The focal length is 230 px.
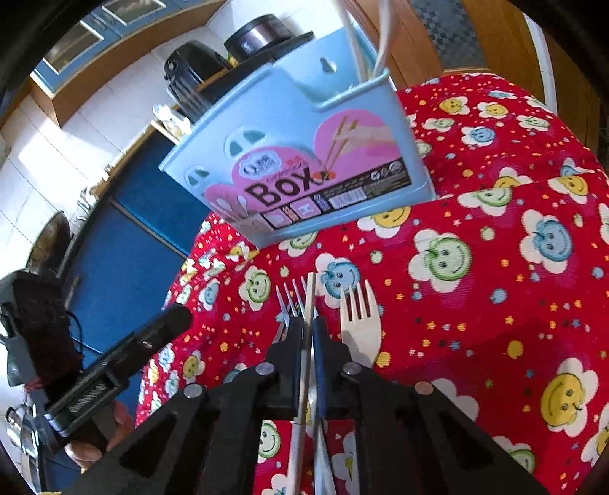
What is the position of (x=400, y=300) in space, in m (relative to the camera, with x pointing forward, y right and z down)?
(0.127, 0.056, 0.021)

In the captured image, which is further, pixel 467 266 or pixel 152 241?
pixel 152 241

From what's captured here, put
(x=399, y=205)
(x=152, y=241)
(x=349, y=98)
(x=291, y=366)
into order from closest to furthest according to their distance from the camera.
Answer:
(x=291, y=366) < (x=349, y=98) < (x=399, y=205) < (x=152, y=241)

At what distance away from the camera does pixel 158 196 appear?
0.519 m

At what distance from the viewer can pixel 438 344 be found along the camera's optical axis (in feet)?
0.331

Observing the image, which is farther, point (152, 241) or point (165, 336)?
point (152, 241)

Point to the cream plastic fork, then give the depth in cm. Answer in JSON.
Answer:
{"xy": [359, 323], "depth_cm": 13.5}

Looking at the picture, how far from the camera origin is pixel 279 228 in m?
0.204

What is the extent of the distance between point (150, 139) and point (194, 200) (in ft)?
0.758

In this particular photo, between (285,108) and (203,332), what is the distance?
0.727ft

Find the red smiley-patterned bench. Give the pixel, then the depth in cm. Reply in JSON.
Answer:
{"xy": [495, 304], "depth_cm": 9.0}

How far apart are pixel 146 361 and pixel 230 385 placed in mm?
93

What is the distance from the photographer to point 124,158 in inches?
16.17

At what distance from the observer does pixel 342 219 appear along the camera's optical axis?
17.9 centimetres

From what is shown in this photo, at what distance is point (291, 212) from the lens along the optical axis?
0.599ft

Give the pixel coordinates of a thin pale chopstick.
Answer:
(310, 297)

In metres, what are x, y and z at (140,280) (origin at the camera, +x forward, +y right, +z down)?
(0.513, -0.444, 0.042)

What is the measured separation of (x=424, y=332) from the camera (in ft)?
0.358

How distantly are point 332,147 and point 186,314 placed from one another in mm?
146

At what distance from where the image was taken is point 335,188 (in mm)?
155
